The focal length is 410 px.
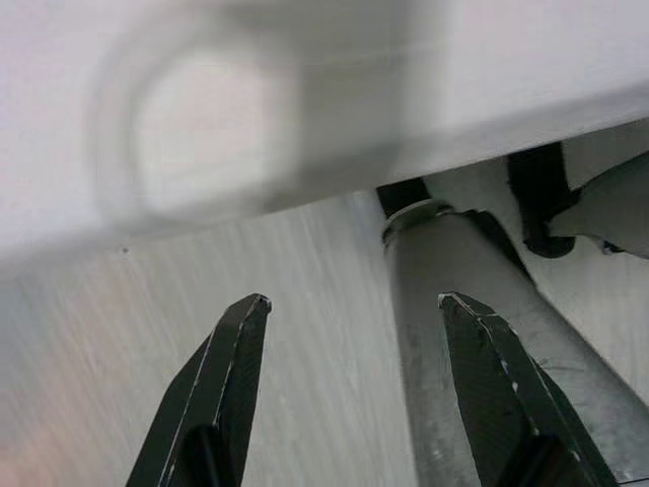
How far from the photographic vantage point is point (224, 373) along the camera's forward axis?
0.075m

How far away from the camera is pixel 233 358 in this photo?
7.9cm

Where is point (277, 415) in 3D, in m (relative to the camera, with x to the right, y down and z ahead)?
(-0.085, 0.304, 0.719)

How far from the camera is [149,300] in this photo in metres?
0.688

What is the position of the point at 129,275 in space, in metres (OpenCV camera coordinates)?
(-0.326, 0.056, 0.681)

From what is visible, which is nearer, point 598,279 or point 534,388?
point 534,388

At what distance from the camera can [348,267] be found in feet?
2.065

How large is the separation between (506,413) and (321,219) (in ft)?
1.790

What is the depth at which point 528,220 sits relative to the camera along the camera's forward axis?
1.902 feet

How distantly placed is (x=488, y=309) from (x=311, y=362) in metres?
0.625

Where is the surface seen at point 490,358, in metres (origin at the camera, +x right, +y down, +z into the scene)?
(0.033, 0.023, 0.081)

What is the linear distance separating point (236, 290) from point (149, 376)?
24.6 centimetres

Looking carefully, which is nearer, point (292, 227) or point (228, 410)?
point (228, 410)

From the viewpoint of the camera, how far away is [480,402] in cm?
8.5

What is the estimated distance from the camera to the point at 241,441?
3.21 inches

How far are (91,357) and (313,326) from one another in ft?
1.367

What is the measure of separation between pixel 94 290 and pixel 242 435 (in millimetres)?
724

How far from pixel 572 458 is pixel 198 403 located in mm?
60

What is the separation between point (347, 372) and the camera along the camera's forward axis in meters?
0.682

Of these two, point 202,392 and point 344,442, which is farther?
point 344,442

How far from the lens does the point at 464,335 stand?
95 millimetres
